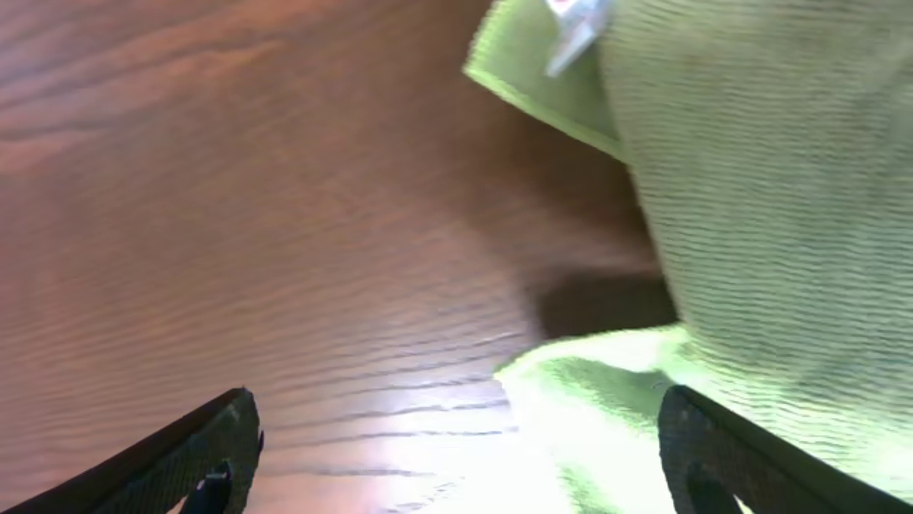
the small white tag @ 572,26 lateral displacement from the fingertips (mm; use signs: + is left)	-34
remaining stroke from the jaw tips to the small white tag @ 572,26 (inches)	2.9
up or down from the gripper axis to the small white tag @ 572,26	up
